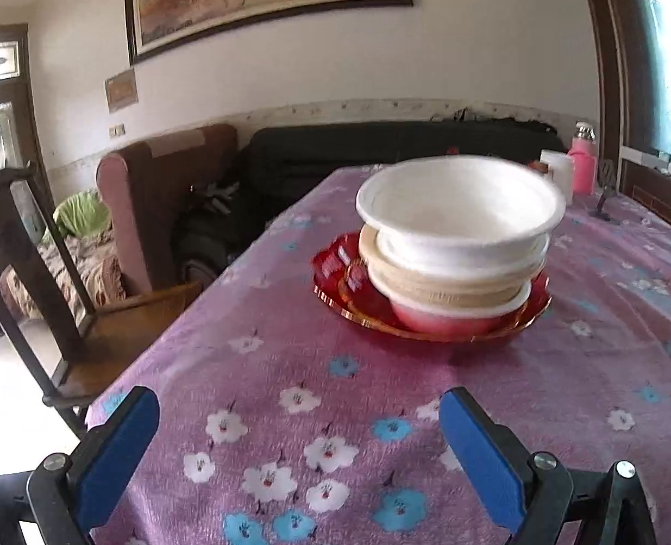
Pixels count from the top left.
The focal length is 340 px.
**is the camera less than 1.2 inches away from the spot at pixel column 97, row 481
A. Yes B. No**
B. No

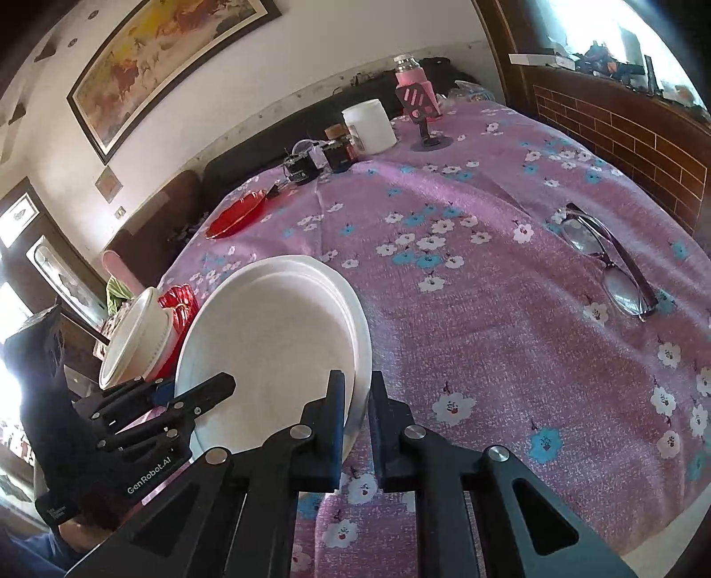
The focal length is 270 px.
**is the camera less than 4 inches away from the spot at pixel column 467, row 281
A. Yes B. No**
B. No

